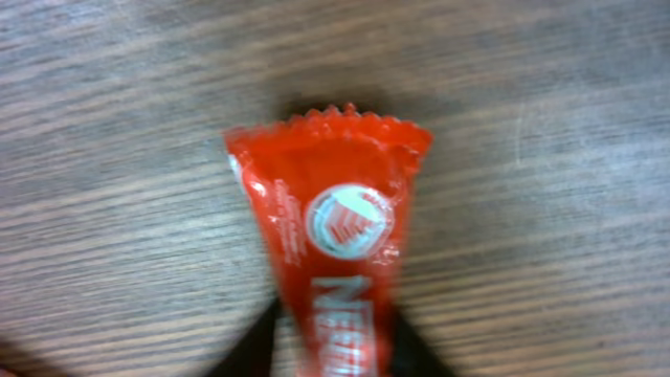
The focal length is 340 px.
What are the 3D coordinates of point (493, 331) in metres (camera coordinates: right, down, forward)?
(0.049, 0.043, 0.101)

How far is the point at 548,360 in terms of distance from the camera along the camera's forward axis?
0.11m

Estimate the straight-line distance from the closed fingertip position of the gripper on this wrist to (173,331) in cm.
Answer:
4.9

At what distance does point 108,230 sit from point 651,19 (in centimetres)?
11.5

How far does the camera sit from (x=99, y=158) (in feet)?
0.23

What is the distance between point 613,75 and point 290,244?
66 mm

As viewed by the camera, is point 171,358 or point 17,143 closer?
point 17,143

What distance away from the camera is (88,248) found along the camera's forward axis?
0.08m

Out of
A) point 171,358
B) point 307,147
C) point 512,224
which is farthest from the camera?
point 171,358

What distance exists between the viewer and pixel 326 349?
7.5 centimetres

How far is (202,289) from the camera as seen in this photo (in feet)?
0.30

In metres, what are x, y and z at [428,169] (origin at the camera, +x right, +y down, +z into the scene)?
(0.020, -0.004, 0.070)

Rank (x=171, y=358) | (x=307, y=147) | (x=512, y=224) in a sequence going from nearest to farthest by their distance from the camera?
1. (x=307, y=147)
2. (x=512, y=224)
3. (x=171, y=358)

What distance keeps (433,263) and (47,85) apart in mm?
89

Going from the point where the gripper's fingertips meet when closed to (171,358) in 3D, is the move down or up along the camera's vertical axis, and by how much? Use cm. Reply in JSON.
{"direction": "down", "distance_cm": 2.1}

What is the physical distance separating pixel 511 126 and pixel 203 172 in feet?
0.20

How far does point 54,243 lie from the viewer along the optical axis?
83 millimetres

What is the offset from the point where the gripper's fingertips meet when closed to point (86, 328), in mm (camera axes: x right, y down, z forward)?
(-74, 8, 7)

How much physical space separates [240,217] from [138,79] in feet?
0.11

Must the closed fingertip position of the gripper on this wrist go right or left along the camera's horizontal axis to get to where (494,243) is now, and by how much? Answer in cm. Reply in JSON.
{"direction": "right", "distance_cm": 4.0}

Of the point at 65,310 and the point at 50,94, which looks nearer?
the point at 50,94

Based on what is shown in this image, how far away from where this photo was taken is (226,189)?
2.89 inches

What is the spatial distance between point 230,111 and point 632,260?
0.10m

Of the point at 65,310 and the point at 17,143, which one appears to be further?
the point at 65,310

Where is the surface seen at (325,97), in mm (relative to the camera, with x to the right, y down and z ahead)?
(-1, -16, 62)

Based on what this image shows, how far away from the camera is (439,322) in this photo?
0.324 feet

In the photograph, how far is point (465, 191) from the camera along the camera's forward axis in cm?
7.3
